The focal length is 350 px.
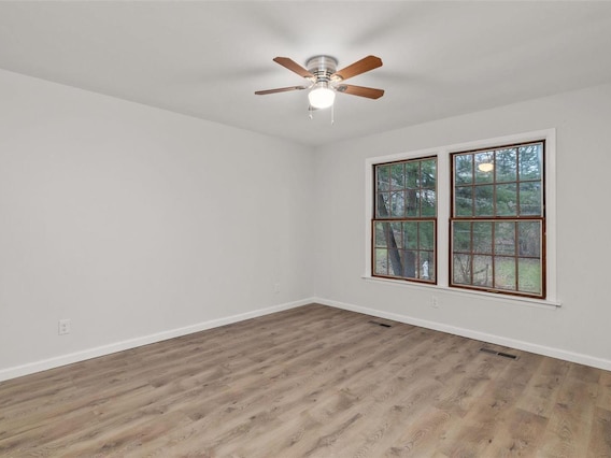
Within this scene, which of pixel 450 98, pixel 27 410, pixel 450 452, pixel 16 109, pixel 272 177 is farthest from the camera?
pixel 272 177

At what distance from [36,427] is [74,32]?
2538mm

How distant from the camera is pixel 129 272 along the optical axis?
3.60 metres

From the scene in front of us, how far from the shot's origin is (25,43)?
8.05 ft

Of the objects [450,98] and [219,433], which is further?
[450,98]

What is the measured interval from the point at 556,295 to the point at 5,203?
4.95m

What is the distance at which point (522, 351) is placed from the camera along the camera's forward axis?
11.6 ft

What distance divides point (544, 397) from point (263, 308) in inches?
129

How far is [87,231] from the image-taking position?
3316mm

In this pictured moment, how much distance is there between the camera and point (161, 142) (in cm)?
384

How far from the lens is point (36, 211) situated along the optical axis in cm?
303

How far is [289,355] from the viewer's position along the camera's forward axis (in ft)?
11.2

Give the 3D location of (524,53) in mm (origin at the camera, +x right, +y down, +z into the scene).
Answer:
(1594, -1281, 2575)

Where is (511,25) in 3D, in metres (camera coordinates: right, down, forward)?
(1.29, -1.28, 2.22)

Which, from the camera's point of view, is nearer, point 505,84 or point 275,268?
point 505,84

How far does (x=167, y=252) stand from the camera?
3906 mm

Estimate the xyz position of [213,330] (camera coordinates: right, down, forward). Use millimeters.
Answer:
(-1093, 1207, 4191)

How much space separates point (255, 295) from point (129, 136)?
8.09 feet

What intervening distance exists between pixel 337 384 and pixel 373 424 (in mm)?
581

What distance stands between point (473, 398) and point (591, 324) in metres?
1.54

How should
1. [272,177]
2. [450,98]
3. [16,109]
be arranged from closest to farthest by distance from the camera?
[16,109]
[450,98]
[272,177]

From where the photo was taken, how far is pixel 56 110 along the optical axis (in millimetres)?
3134

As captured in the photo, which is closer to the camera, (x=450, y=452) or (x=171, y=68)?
(x=450, y=452)
